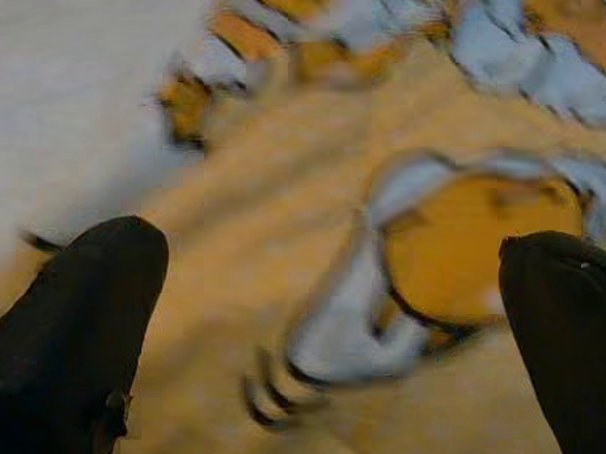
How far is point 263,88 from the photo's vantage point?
15.20 inches

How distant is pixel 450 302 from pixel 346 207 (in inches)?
3.49

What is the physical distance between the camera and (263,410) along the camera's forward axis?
12.05 inches

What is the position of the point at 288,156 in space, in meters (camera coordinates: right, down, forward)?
(-0.010, -0.047, 0.363)

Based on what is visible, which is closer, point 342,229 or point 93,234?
point 93,234

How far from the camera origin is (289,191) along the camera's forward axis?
1.170 ft

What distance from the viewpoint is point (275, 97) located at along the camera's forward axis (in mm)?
385

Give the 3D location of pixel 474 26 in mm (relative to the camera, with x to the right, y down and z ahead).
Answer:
(171, -199, 530)

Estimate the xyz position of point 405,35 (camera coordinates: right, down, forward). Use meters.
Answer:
(0.094, -0.175, 0.488)

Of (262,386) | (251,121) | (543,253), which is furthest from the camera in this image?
(251,121)

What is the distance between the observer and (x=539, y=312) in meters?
0.088

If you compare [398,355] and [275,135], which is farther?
[275,135]

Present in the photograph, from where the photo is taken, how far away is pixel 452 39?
50.0 cm

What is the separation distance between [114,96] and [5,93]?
0.086m

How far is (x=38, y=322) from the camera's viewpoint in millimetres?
65

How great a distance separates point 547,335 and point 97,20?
1.774ft

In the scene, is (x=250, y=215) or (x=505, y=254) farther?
(x=250, y=215)

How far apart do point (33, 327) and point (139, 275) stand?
0.092ft

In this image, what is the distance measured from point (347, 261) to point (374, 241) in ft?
0.074

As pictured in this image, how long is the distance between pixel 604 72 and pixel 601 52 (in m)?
0.043

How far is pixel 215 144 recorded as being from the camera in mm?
349

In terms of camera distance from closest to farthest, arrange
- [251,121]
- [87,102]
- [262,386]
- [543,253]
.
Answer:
[543,253], [262,386], [251,121], [87,102]

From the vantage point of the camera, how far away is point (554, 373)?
0.084 metres
